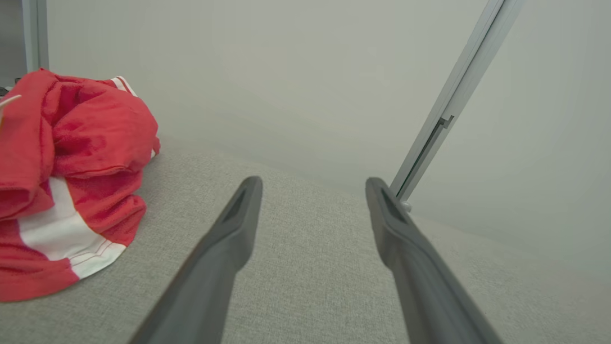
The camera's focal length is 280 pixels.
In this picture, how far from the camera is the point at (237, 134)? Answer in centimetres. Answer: The point at (237, 134) sits about 75.1 cm away.
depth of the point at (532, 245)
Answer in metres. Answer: 0.770 m, roughly.
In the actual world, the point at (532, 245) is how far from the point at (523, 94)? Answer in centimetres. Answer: Approximately 46.8 cm.
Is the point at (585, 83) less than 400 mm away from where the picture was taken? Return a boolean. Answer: false
